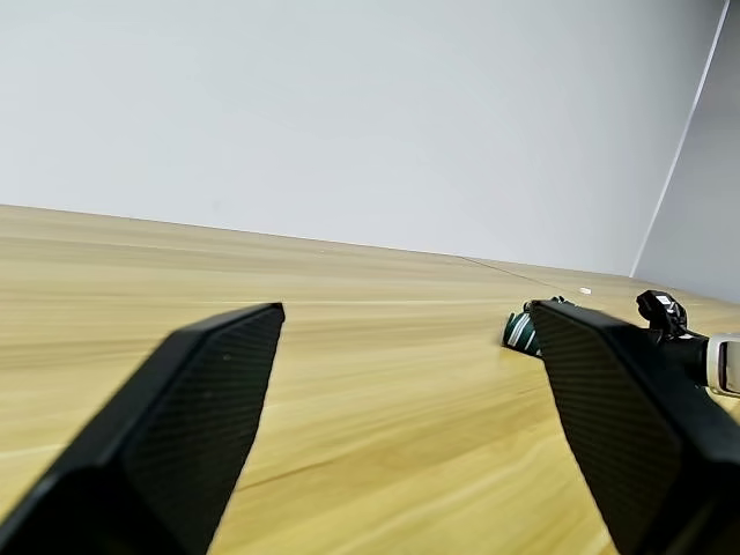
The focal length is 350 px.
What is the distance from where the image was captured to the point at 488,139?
0.85 m

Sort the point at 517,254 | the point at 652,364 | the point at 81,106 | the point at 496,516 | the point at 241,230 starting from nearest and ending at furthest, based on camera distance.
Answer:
the point at 652,364 < the point at 496,516 < the point at 81,106 < the point at 241,230 < the point at 517,254

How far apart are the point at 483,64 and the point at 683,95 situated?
2.831 feet

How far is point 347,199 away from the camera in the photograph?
74.1 cm

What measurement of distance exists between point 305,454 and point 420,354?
172 millimetres

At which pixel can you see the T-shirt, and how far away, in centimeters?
(519, 332), 38.7 centimeters

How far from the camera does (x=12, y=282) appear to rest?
0.29m

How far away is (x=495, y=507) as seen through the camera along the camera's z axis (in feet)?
0.57

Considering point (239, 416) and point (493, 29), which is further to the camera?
point (493, 29)

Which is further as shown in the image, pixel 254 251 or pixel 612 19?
pixel 612 19

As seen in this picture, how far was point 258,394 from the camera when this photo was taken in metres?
0.08

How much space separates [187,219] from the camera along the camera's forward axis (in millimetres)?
596

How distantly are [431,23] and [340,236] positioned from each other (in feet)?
1.48

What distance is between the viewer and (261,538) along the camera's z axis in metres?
0.14

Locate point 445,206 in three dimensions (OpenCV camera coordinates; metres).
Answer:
(0.163, -0.225, 0.861)

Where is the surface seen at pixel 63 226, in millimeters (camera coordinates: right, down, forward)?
(-411, -93, 453)

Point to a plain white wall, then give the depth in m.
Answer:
(347,103), 0.673 m

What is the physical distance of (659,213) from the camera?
1.28 meters

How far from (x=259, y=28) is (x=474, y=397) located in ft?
2.08
